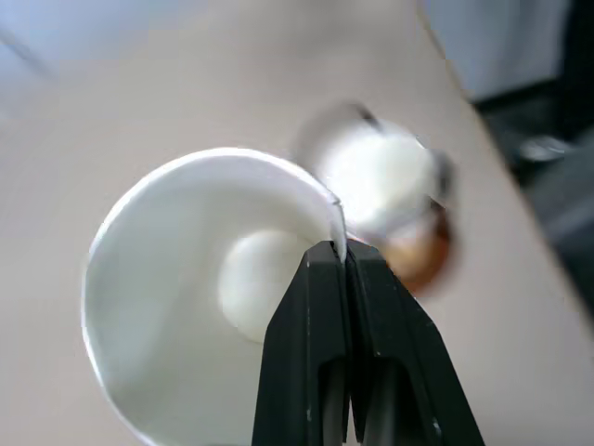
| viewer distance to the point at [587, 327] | 25.4 cm |
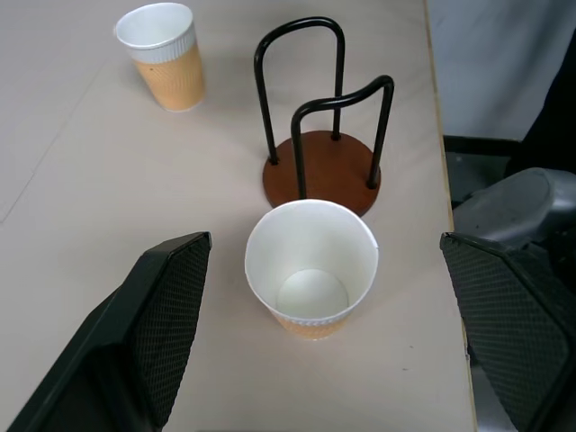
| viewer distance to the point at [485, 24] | 84.2 cm |
